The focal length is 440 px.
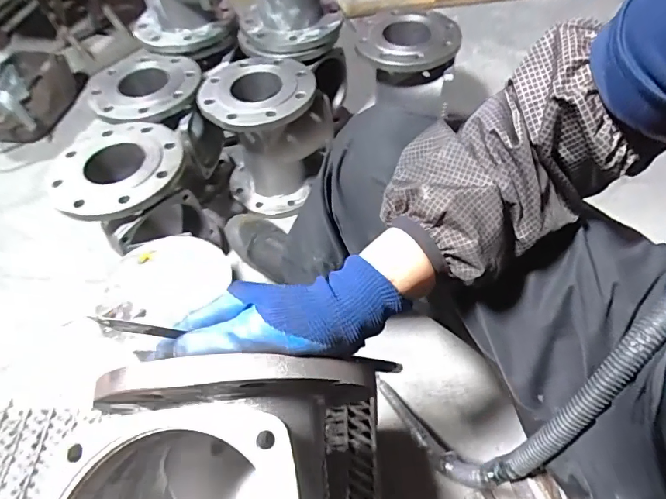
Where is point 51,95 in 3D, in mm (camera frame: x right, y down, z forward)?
(-785, -429, 1226)

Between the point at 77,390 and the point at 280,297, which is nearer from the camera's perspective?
the point at 280,297

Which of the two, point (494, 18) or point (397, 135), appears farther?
point (494, 18)

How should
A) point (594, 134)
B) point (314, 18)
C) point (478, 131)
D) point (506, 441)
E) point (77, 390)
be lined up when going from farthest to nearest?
1. point (314, 18)
2. point (506, 441)
3. point (77, 390)
4. point (478, 131)
5. point (594, 134)

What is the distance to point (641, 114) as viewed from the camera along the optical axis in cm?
23.5

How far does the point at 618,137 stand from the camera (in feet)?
0.866

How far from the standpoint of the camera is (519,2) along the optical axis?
1.397 m

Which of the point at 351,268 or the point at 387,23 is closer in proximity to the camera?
the point at 351,268

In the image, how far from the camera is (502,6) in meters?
1.402

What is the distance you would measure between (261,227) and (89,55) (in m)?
0.976

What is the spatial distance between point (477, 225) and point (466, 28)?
4.334 feet

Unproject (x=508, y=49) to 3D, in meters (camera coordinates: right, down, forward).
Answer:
(0.504, -0.577, 1.266)

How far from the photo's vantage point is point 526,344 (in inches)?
14.21

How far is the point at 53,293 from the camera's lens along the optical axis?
0.863 m

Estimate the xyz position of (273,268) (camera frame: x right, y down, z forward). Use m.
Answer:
(-0.102, 0.032, 0.749)

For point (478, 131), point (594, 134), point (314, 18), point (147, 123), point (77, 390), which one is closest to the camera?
point (594, 134)

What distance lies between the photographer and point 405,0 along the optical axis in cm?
140.2

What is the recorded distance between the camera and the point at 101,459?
25.6 centimetres

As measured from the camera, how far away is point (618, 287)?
334 millimetres

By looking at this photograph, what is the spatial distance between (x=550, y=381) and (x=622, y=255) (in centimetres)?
11.8

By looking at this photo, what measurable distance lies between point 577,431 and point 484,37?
1.341 metres

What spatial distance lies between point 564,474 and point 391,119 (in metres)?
0.336

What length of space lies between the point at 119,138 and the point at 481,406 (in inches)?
28.56
